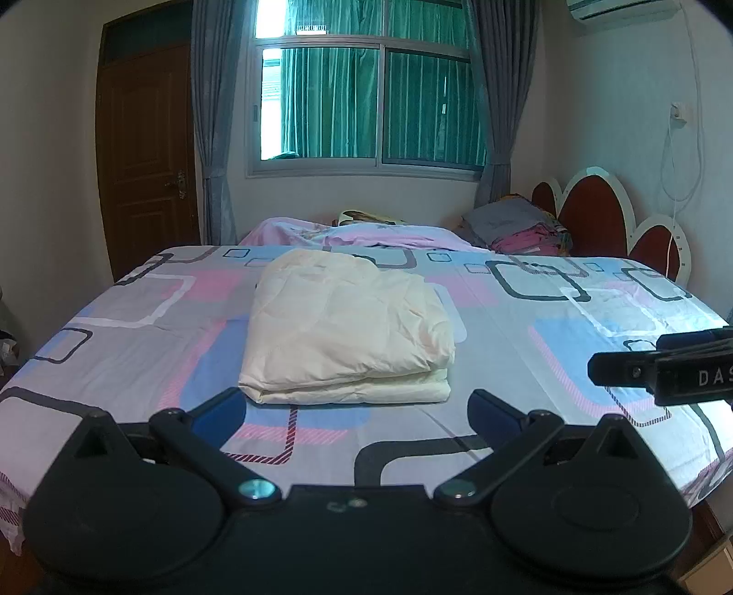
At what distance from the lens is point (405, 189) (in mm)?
2257

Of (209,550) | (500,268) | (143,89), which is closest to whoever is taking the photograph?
(209,550)

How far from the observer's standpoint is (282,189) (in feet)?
7.112

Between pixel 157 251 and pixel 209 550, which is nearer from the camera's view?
pixel 209 550

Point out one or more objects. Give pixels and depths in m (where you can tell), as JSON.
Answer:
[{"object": "rumpled pink cover", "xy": [347, 235], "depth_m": 1.158}, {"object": "cream garment", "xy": [347, 327], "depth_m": 0.417}, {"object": "air conditioner", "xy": [618, 9]}, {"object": "patterned bedsheet", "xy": [572, 330], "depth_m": 0.608}, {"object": "window", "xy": [371, 100]}, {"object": "brown wooden door", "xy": [146, 155], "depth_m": 1.868}]

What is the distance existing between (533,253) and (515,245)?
11.4 centimetres

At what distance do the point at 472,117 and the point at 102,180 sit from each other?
279.7 cm

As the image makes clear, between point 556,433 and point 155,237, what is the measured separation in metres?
2.635

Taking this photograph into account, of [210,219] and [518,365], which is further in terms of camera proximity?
[210,219]

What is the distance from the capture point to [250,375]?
38.7 cm

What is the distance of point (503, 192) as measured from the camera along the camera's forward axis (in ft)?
7.310

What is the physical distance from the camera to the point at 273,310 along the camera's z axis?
1.457ft

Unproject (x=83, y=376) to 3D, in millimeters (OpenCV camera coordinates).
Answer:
(-434, 100, 395)

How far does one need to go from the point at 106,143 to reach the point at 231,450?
8.713ft

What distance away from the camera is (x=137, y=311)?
57.8 centimetres

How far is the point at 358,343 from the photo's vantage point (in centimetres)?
39.9

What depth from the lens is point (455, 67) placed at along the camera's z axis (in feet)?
6.340

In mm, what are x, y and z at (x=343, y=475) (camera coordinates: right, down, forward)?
(-17, 162, 312)
